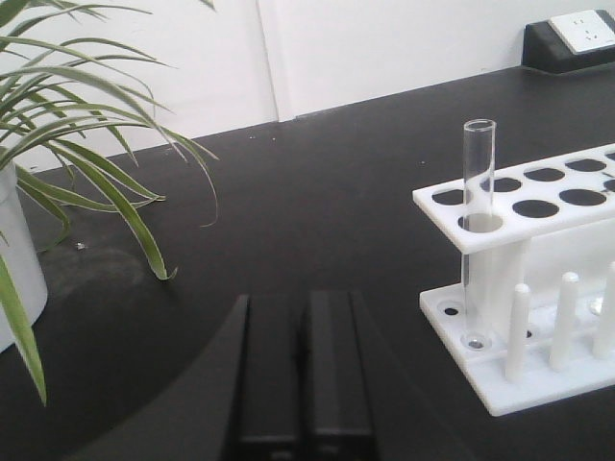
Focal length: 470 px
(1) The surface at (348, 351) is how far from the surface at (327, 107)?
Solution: 0.741 meters
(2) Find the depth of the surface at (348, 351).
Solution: 0.090 meters
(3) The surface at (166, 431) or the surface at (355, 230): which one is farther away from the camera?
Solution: the surface at (355, 230)
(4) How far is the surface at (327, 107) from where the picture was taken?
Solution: 0.802 meters
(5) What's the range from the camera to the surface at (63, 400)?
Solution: 0.327 meters
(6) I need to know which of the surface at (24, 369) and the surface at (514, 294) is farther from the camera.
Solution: the surface at (24, 369)
